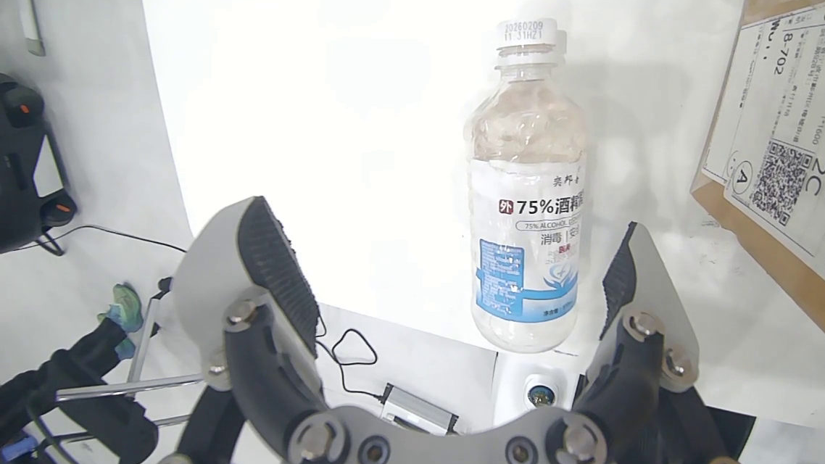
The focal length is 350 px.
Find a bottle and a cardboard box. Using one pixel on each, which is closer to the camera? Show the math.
Bottle: pixel (526, 175), depth ≈ 16.3 cm
Cardboard box: pixel (794, 53), depth ≈ 12.2 cm
Compare the depths: 12.2 < 16.3
Closer to the camera: cardboard box
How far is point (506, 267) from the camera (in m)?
0.183
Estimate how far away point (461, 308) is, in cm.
28.3
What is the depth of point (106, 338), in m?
1.344
